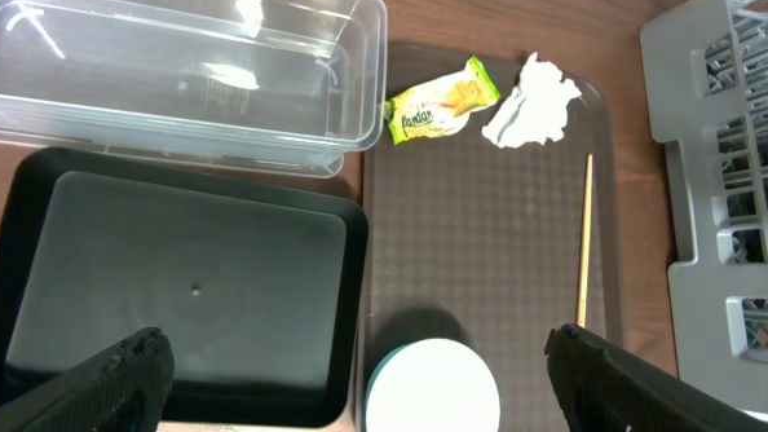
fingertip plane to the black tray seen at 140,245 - 9 inches
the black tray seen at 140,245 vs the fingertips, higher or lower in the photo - higher
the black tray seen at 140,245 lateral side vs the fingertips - left
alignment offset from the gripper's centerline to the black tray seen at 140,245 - left by 7 inches, down by 5 inches
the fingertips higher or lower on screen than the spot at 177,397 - higher
